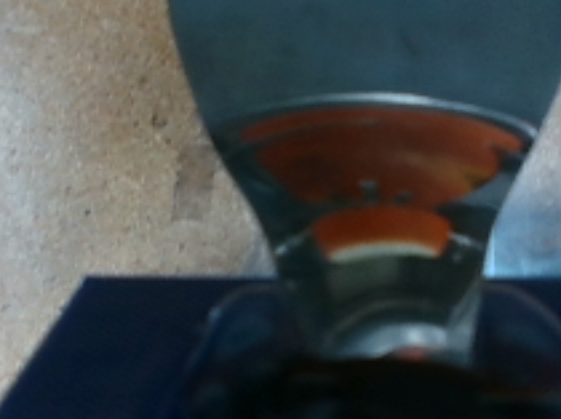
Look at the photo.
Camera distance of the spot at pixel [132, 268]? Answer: I'd say 24.3 centimetres.
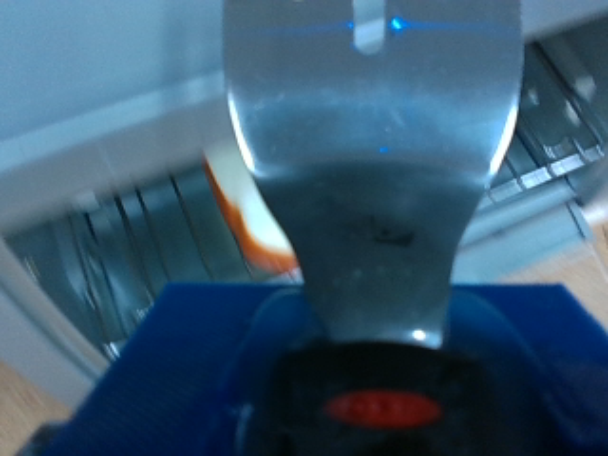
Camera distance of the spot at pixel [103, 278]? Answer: I'd say 27.3 centimetres.
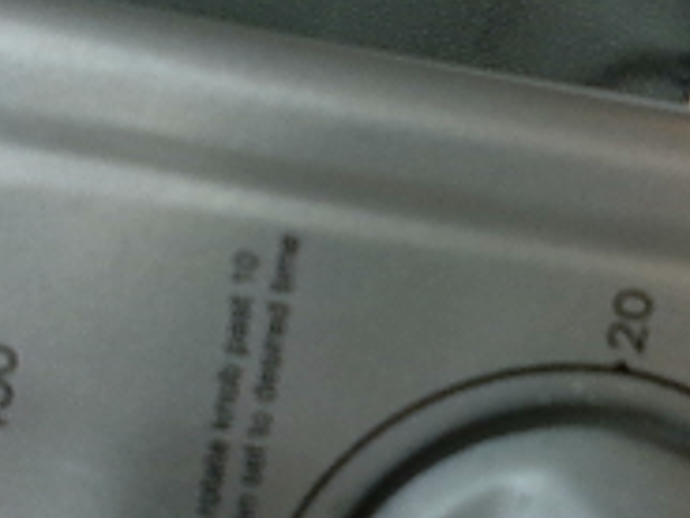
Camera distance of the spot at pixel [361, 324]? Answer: I'd say 7.5 centimetres.
